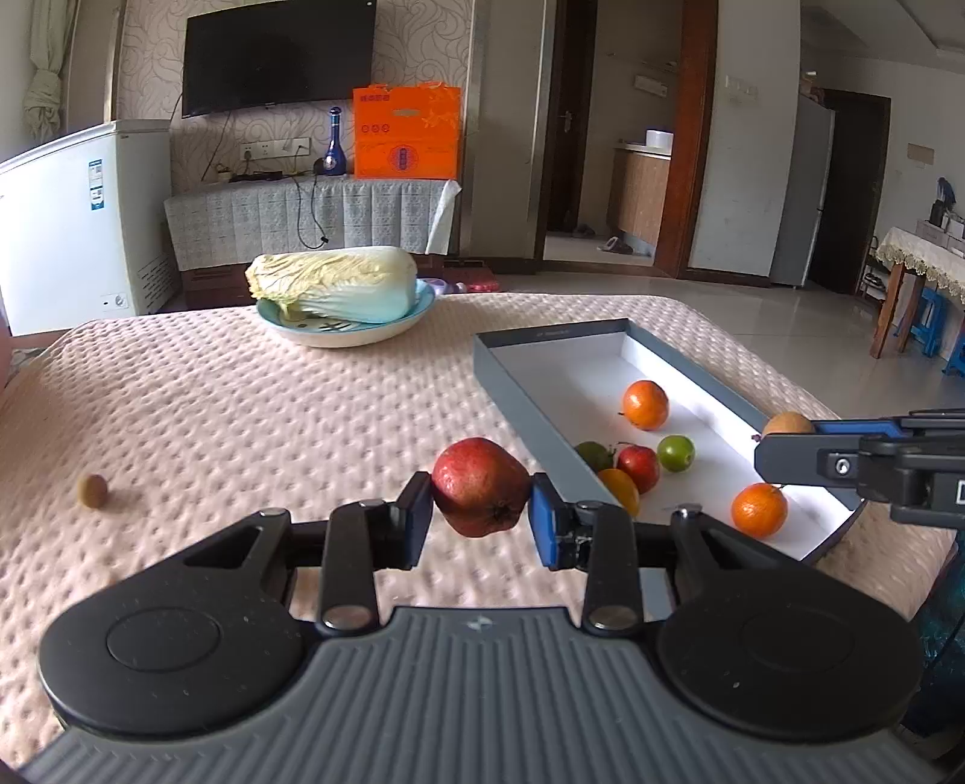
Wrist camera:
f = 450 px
(1) A case fits the red fruit @ (480, 485) snugly. Would there be room to spare if the cabbage were put in it instead?
Solution: No
(2) Tearing strips off a print of this image starting at its top, which of the cabbage or the red fruit @ (480, 485) is torn away first?
Solution: The cabbage
(3) If the cabbage were put where the red fruit @ (480, 485) is and the red fruit @ (480, 485) where the cabbage is, would the red fruit @ (480, 485) be moving away from the camera?
Solution: Yes
(4) Centered and lined up on top of the cabbage, would the red fruit @ (480, 485) extend past both ends of it?
Solution: No
(5) If the red fruit @ (480, 485) and the cabbage were towed in a line straight toward the camera, would the red fruit @ (480, 485) be in front?
Solution: Yes
(6) After turning the picture upside down, would the red fruit @ (480, 485) end up nearer the bottom edge than the cabbage?
Solution: No
